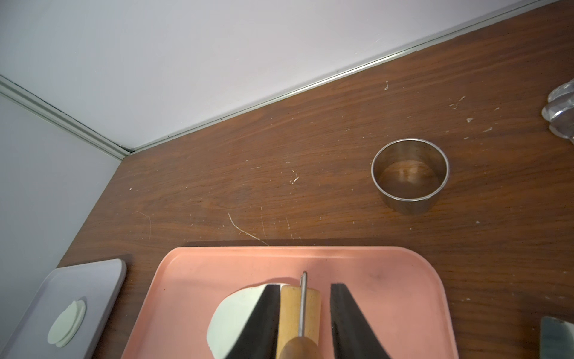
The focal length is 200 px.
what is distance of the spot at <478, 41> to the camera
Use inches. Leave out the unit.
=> 12
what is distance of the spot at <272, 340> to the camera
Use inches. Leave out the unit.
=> 3
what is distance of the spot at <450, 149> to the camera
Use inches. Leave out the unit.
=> 9
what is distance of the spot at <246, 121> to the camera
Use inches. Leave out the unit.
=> 18
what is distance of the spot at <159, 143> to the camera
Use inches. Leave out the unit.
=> 25
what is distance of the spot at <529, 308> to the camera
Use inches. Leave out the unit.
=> 6
